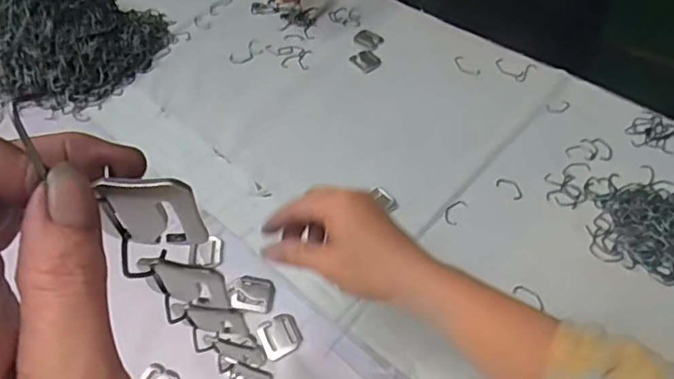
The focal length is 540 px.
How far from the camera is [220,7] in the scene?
84.3 cm

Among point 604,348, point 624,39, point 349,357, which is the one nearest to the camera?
point 604,348

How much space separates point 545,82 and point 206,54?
0.464m

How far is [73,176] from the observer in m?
0.147

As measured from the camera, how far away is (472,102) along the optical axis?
26.84 inches

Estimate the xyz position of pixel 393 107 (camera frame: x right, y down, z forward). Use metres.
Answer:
(0.071, -0.104, 0.689)

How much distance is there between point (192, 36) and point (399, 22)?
30.6 cm

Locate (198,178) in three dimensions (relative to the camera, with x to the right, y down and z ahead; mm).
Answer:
(-162, -12, 633)

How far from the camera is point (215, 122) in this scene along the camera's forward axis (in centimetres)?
68.8

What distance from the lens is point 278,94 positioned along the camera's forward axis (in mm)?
712

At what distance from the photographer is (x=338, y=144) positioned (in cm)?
65.6

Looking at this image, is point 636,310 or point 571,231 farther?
point 571,231

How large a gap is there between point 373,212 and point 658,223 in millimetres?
348

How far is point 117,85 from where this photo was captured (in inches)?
29.37

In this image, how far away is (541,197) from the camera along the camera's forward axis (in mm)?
591

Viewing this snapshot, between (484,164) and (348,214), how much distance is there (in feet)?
1.023

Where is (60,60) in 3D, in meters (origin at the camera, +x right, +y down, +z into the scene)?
(-0.363, -0.170, 0.712)

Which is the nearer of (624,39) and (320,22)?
(320,22)

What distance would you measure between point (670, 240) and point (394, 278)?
35.0 centimetres

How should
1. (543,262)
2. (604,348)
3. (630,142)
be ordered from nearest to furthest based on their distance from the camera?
1. (604,348)
2. (543,262)
3. (630,142)

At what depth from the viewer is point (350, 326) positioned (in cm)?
51.1

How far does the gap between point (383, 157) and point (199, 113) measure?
0.250 m
